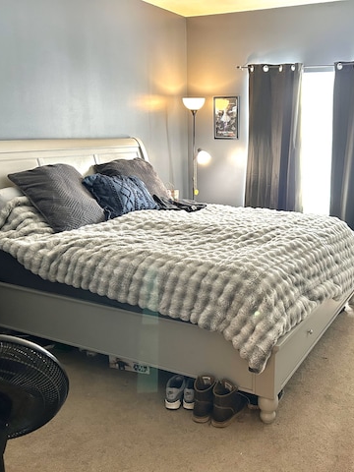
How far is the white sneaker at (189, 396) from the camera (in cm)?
220.1
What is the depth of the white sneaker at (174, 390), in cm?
220.9
